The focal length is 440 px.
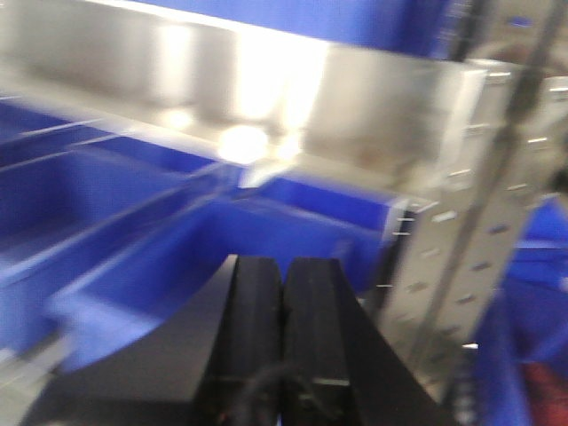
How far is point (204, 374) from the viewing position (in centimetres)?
6.5

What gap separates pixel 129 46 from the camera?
37.8cm

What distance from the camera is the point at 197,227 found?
937 mm

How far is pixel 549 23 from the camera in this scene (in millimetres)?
361

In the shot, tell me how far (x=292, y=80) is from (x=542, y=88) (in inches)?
8.70

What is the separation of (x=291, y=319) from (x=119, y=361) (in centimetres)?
3.6

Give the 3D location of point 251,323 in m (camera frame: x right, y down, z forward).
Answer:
(-0.005, 0.027, 0.091)

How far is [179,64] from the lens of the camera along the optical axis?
368 millimetres

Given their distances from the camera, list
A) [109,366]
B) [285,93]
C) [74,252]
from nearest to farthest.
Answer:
[109,366]
[285,93]
[74,252]

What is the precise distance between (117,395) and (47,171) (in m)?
1.02

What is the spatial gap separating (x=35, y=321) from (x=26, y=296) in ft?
0.20

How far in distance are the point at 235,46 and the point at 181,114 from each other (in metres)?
0.08

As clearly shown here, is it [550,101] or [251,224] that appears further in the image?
[251,224]

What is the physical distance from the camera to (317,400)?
71 mm

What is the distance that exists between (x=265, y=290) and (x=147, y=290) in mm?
765

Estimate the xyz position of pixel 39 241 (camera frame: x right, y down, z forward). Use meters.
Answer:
(-0.505, 0.105, 0.953)

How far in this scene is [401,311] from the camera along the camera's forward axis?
0.52 meters

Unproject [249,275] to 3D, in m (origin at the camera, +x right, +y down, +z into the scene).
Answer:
(-0.006, 0.020, 0.107)

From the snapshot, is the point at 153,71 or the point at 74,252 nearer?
the point at 153,71

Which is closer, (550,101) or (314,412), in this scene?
(314,412)

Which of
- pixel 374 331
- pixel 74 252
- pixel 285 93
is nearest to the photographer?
pixel 374 331

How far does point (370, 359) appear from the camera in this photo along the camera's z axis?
0.251 ft

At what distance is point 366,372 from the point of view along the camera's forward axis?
73 millimetres
